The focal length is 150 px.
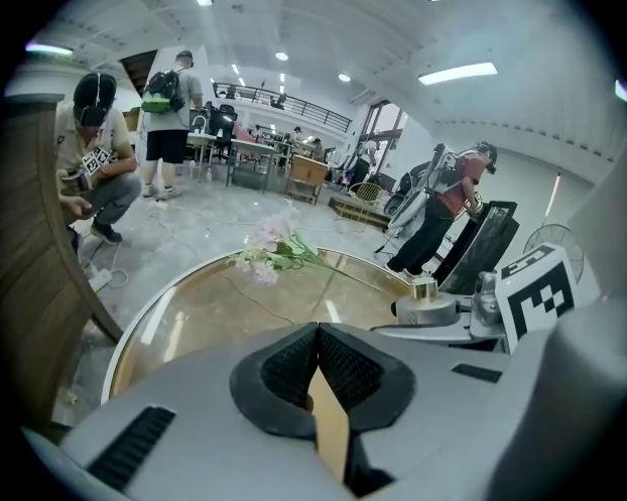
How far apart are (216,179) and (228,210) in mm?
1489

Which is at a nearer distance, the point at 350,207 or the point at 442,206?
the point at 442,206

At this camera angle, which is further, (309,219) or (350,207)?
(350,207)

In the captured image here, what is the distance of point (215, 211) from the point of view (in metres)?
1.348

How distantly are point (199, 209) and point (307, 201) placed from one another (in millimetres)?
1951

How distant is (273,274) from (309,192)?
2.829 meters

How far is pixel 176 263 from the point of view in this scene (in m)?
0.675

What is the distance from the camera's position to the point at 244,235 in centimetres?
114.9

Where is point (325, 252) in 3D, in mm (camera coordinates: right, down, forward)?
(29, 5, 382)

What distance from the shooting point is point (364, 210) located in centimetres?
292.8

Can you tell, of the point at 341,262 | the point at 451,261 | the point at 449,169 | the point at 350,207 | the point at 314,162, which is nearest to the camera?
the point at 341,262

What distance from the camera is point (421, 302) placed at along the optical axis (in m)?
0.137

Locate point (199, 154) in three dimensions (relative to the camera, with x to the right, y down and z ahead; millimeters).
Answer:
(-2011, -1669, 2031)

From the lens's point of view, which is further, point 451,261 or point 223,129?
point 223,129

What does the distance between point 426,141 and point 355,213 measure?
2806 mm

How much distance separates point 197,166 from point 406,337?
318.8 centimetres

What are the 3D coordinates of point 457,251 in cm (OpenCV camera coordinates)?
(151.4, 1.7, 124.8)

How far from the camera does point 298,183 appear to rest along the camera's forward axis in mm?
2723

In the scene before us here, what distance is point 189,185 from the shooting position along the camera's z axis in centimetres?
176.4

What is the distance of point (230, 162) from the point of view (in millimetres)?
2078

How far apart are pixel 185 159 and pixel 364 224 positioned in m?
3.492

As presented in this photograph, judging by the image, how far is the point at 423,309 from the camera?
126 mm

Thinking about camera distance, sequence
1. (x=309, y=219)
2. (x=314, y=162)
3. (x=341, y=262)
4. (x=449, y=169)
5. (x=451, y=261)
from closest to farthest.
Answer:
(x=341, y=262) < (x=449, y=169) < (x=451, y=261) < (x=309, y=219) < (x=314, y=162)
